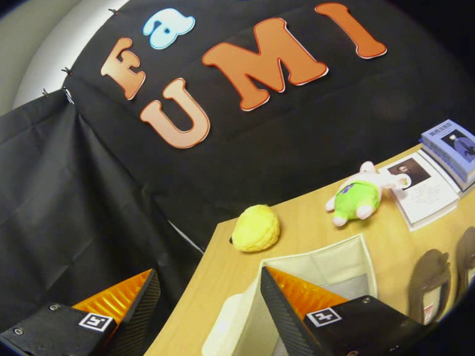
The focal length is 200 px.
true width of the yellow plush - 15 centimetres
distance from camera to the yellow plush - 60 centimetres
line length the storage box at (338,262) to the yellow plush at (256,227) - 33 centimetres
